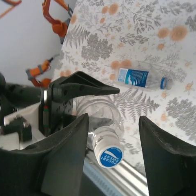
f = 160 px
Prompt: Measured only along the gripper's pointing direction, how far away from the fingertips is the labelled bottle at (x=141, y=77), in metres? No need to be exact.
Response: About 0.21 metres, forward only.

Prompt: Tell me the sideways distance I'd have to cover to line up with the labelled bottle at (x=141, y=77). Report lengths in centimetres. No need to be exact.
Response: It comes to 7 centimetres to the right.

